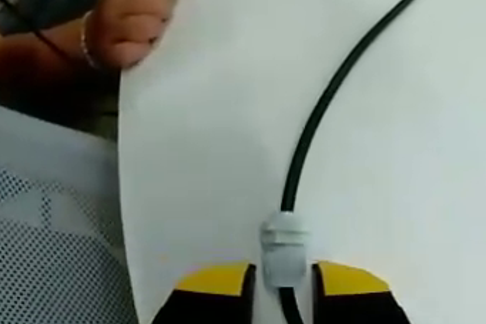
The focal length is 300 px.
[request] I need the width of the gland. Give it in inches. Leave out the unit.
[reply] 0.8
